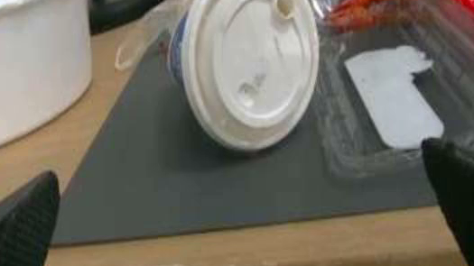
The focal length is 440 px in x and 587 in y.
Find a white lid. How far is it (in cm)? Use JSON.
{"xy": [251, 44], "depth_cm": 26.0}
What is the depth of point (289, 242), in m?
0.214
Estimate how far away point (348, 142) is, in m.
0.261
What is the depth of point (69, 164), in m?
0.337
